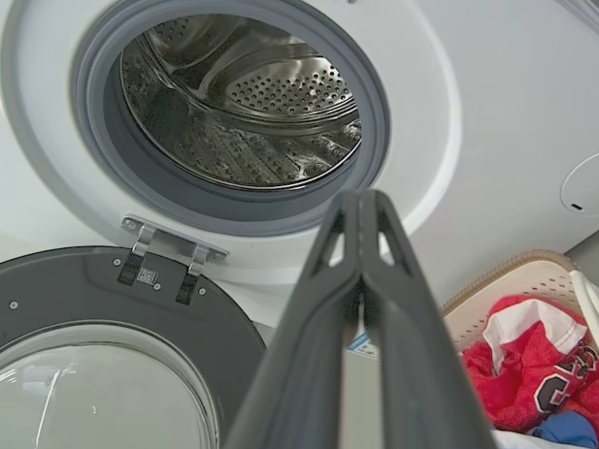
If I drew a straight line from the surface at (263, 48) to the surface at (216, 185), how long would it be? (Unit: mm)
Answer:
approximately 299 mm
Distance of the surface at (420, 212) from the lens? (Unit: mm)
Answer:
approximately 579 mm
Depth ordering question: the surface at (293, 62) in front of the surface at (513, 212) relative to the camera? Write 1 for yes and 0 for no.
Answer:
0
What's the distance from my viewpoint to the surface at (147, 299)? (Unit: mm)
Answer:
approximately 626 mm
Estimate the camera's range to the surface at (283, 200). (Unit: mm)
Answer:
approximately 677 mm
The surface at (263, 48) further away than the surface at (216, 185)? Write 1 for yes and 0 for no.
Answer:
1
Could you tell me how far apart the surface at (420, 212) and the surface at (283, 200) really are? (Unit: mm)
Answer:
approximately 198 mm
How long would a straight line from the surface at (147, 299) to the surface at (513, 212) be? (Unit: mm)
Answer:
approximately 463 mm
